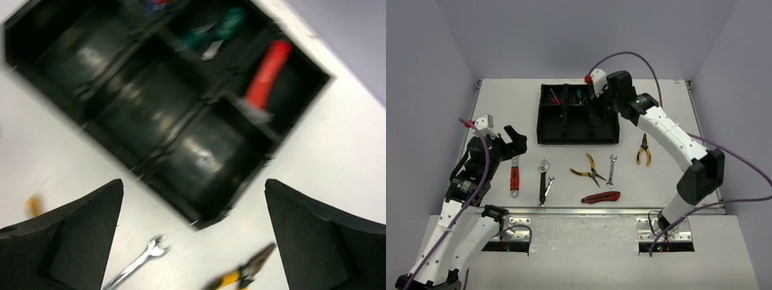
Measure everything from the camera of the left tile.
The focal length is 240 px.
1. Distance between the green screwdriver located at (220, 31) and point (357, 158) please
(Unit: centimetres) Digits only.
34.4
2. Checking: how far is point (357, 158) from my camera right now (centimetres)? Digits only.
44.4
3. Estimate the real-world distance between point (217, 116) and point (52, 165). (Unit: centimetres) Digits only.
26.0
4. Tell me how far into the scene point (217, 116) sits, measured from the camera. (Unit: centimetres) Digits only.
38.2
